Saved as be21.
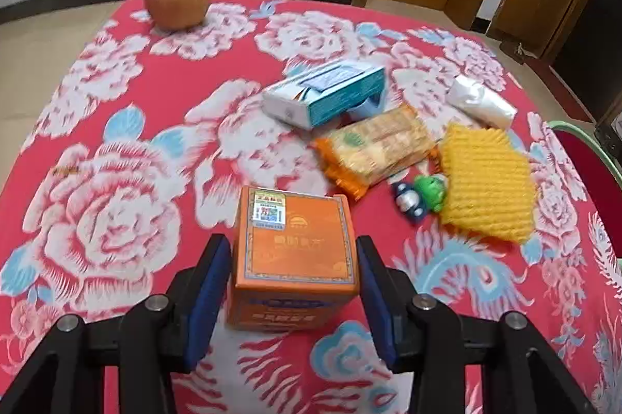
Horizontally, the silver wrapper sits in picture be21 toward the right.
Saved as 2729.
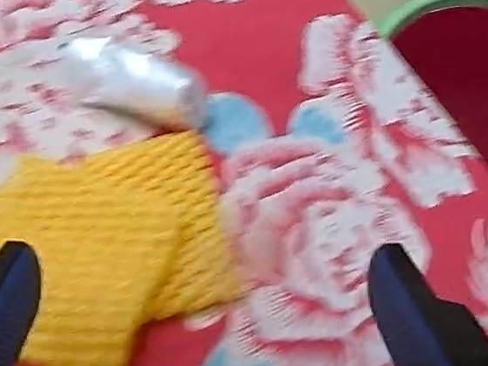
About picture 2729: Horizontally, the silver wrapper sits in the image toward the left.
